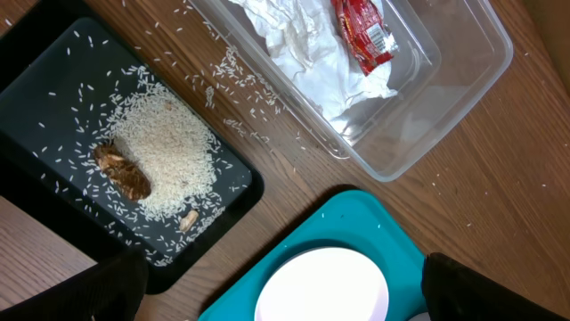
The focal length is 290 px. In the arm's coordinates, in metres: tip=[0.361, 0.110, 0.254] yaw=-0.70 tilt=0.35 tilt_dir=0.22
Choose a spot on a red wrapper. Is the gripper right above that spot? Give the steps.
Red wrapper: pixel (369, 38)
Spot straight below the gripper: (239, 152)
Gap right in the image ≈ 0.145 m
Gap up in the image ≈ 0.130 m
Image right, in the arm's axes = (cos(yaw), sin(yaw)) = (cos(-0.70), sin(-0.70)) = (0.765, -0.644)
Image up, in the arm's axes = (-sin(yaw), cos(yaw)) = (0.644, 0.765)
Move = gap right × image right + gap up × image up = 0.145 × (0.765, -0.644) + 0.130 × (0.644, 0.765) = (0.195, 0.006) m
Target = tip + move = (0.361, 0.110) + (0.195, 0.006) = (0.556, 0.116) m
Distance to move = √(0.195² + 0.006²) = 0.195 m
Lined up (within 0.02 m)? 0.195 ≥ 0.02, so no
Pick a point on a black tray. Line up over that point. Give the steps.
Black tray: pixel (100, 230)
Spot straight below the gripper: (239, 152)
Gap right in the image ≈ -0.157 m
Gap up in the image ≈ -0.084 m
Image right, in the arm's axes = (cos(yaw), sin(yaw)) = (cos(-0.70), sin(-0.70)) = (0.765, -0.644)
Image up, in the arm's axes = (-sin(yaw), cos(yaw)) = (0.644, 0.765)
Move = gap right × image right + gap up × image up = -0.157 × (0.765, -0.644) + (-0.084) × (0.644, 0.765) = (-0.174, 0.037) m
Target = tip + move = (0.361, 0.110) + (-0.174, 0.037) = (0.187, 0.147) m
Distance to move = √((-0.174)² + 0.037²) = 0.178 m
Lined up before moving (within 0.02 m)? 0.178 ≥ 0.02, so no
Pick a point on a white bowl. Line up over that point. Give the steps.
White bowl: pixel (327, 286)
Spot straight below the gripper: (239, 152)
Gap right in the image ≈ 0.115 m
Gap up in the image ≈ -0.188 m
Image right, in the arm's axes = (cos(yaw), sin(yaw)) = (cos(-0.70), sin(-0.70)) = (0.765, -0.644)
Image up, in the arm's axes = (-sin(yaw), cos(yaw)) = (0.644, 0.765)
Move = gap right × image right + gap up × image up = 0.115 × (0.765, -0.644) + (-0.188) × (0.644, 0.765) = (-0.033, -0.218) m
Target = tip + move = (0.361, 0.110) + (-0.033, -0.218) = (0.328, -0.108) m
Distance to move = √((-0.033)² + (-0.218)²) = 0.220 m
Lined up before moving (within 0.02 m)? 0.220 ≥ 0.02, so no
